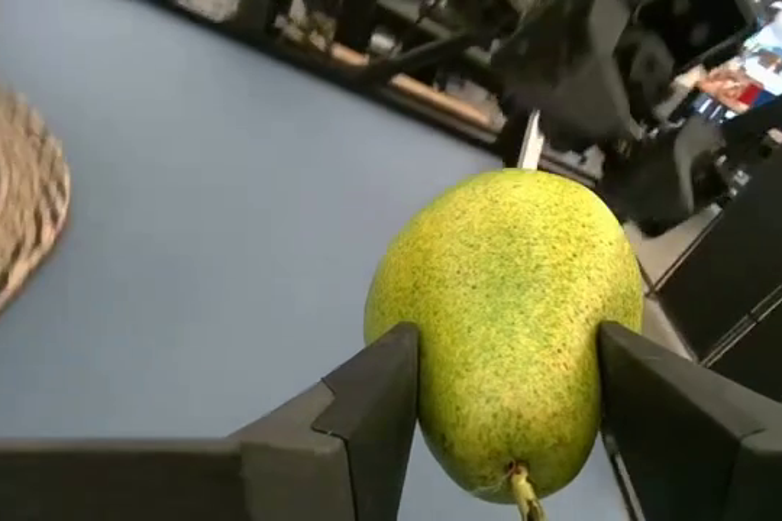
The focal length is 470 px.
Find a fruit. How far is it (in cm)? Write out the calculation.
Pixel: (509, 269)
Endpoints: (441, 465), (557, 175)
Size in pixels = √((557 - 441)² + (465 - 175)²) = 312 px
Physical size ≈ 7.1 cm
Distance = focal length · physical size / size in pixels = 470 · 7.1 / 312 = 10.7 cm
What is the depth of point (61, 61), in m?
0.376
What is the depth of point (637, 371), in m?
0.082
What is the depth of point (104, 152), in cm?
32.0
